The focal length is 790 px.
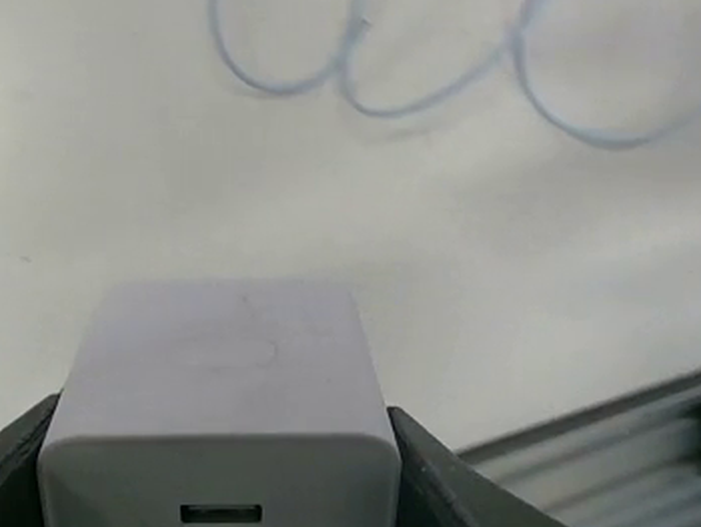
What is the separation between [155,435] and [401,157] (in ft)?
1.136

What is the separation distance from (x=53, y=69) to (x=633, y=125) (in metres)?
0.338

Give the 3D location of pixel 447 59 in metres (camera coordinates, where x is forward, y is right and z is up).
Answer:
(0.447, 0.052, 0.111)

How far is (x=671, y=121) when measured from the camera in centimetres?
51.1

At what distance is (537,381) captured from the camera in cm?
48.5

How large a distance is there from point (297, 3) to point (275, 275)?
0.140 meters

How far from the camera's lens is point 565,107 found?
480 millimetres

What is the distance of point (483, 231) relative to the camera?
463 mm

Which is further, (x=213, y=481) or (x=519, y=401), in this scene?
(x=519, y=401)

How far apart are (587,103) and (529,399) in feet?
0.586

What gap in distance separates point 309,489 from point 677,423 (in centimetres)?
47.4

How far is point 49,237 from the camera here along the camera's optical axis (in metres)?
0.367

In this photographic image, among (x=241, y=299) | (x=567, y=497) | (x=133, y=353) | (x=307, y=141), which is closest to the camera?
(x=133, y=353)

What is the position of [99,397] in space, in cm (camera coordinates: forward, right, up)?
(11.6, -3.9, -2.1)

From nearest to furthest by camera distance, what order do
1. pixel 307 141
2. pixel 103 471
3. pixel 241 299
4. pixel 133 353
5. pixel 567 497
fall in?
pixel 103 471
pixel 133 353
pixel 241 299
pixel 307 141
pixel 567 497

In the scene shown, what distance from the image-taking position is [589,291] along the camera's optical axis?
495 millimetres

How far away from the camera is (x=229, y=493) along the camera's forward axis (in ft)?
0.368

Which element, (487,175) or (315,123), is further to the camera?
(487,175)

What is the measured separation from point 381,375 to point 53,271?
0.614 ft

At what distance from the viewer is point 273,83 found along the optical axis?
408 millimetres

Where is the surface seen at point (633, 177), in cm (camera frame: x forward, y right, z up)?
(50.3, 17.1, 5.1)

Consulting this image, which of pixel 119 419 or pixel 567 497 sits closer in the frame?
pixel 119 419

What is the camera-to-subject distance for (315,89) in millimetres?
418
